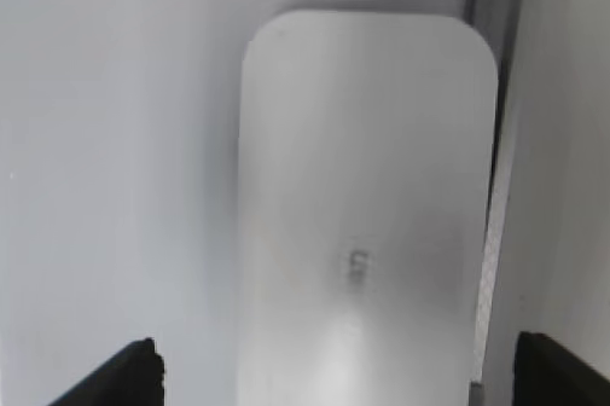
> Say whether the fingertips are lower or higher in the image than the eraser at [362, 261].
lower
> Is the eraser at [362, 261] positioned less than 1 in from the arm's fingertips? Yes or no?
no
